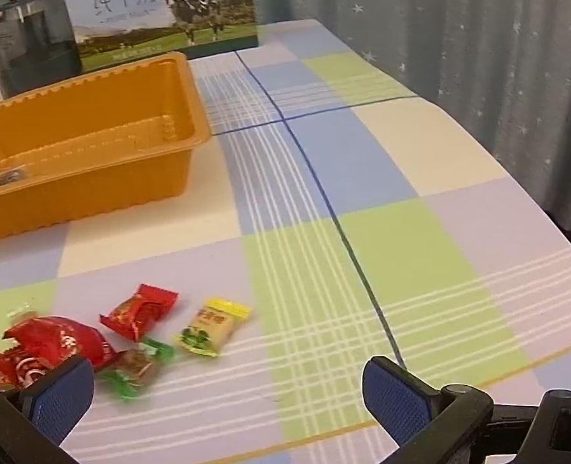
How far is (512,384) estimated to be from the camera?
0.24 metres

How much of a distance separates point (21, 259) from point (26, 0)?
45.5 cm

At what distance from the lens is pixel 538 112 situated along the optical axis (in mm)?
1109

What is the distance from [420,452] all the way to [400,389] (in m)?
0.04

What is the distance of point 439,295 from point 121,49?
1.937 ft

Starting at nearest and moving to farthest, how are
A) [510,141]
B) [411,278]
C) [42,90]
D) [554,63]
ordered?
[411,278]
[42,90]
[554,63]
[510,141]

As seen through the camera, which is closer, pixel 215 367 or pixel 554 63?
pixel 215 367

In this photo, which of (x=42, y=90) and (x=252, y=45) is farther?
(x=252, y=45)

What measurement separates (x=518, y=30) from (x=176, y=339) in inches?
44.67

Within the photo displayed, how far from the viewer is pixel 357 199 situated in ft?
1.27

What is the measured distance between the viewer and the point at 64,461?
61mm

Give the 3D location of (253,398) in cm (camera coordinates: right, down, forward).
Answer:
(-1.6, 9.2, 25.2)

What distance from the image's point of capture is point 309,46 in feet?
2.30

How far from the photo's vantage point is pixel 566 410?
76mm

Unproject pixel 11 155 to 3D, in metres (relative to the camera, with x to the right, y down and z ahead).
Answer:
(-0.323, -0.095, 0.493)

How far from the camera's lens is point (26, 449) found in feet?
0.20

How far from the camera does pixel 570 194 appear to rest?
1.36 meters

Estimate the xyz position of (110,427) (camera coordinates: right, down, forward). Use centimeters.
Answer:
(-9.7, 11.0, 23.8)

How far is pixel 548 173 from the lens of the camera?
46.72 inches

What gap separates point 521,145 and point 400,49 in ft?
1.57

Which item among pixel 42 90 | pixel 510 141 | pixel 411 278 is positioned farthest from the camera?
pixel 510 141

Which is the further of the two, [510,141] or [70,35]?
[510,141]

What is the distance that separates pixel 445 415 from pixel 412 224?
0.29 metres
